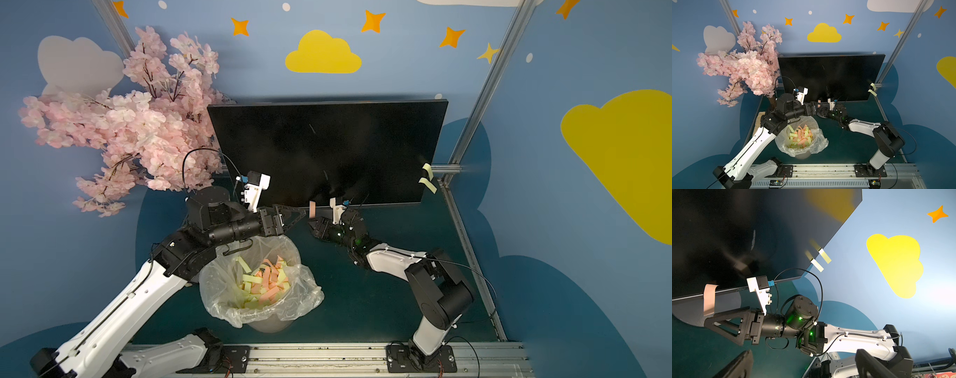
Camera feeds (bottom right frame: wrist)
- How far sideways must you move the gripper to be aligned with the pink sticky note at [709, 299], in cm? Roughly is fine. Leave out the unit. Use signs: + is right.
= -19
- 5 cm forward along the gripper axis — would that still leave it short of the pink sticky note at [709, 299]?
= yes
